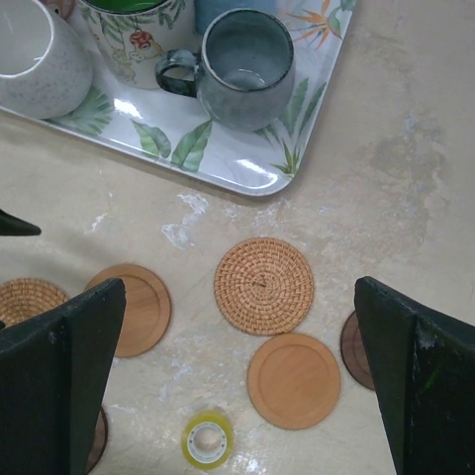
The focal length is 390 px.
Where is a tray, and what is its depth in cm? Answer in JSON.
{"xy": [159, 128], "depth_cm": 41.0}
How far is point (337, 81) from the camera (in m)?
0.432
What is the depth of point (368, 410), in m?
0.377
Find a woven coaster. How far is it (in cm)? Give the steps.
Pixel: (262, 281)
Endpoints: (214, 286), (313, 286)
Size in pixels = 313 − 214 = 99 px
Real size ≈ 9.9 cm
Distance = focal length × real size / size in pixels = 390 × 9.9 / 99 = 39.0 cm
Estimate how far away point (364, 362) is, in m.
0.378
